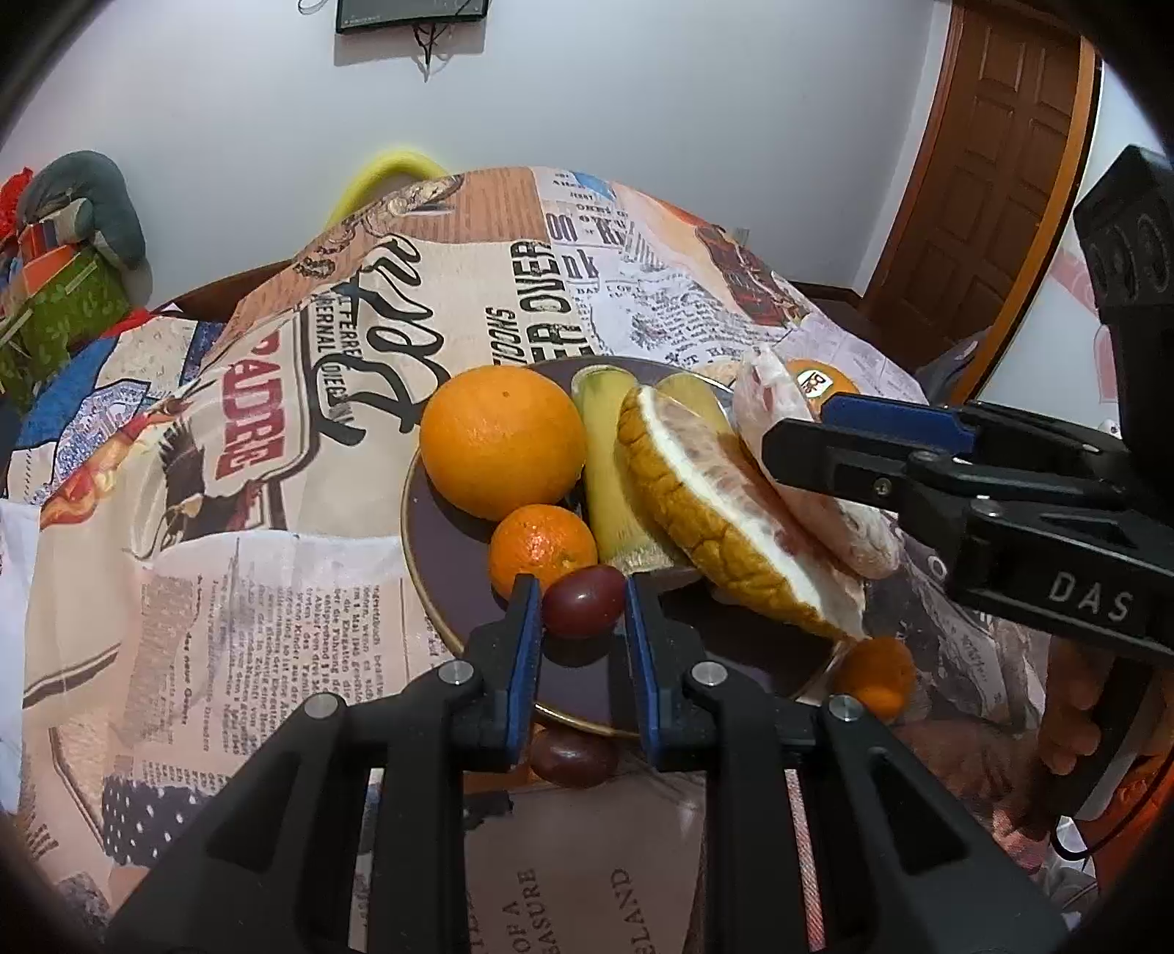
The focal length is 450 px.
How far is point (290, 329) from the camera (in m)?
0.237
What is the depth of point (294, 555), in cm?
14.6
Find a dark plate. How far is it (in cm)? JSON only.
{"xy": [585, 690], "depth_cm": 12.9}
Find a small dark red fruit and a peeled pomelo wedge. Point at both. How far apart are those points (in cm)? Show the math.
Small dark red fruit: pixel (585, 604), depth ≈ 11.8 cm
Peeled pomelo wedge: pixel (695, 478), depth ≈ 13.0 cm
Difference across the image ≈ 4.7 cm
Depth difference = 13.0 - 11.8 = 1.2 cm
Straight-line distance = √(difference across the image² + depth difference²) = √(4.7² + 1.2²) = 4.9 cm
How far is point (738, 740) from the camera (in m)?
0.061
